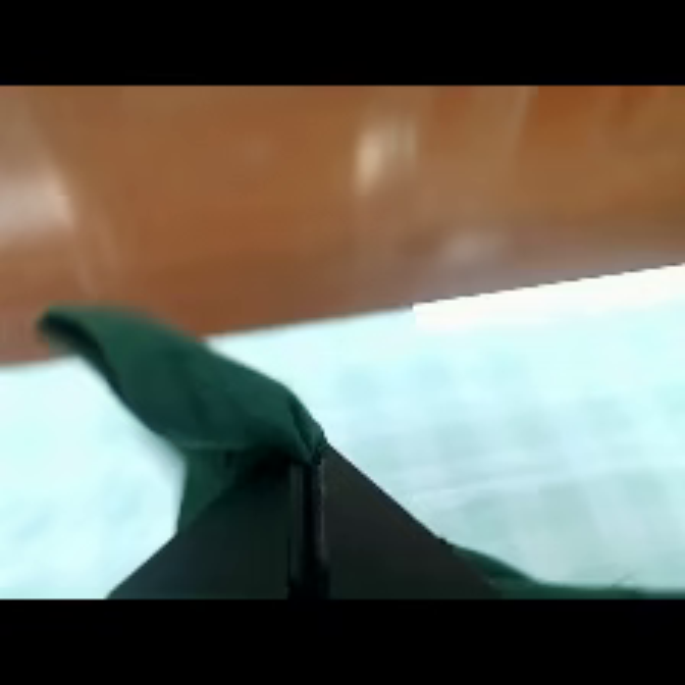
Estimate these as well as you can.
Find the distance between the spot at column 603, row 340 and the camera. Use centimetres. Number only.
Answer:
75.3
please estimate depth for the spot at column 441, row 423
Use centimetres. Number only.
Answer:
69.6
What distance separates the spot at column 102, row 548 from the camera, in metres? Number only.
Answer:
0.619
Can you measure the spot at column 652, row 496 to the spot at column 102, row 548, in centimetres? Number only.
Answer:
48.5
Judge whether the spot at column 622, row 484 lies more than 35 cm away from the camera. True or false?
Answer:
true
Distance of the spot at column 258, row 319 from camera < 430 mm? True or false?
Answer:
false
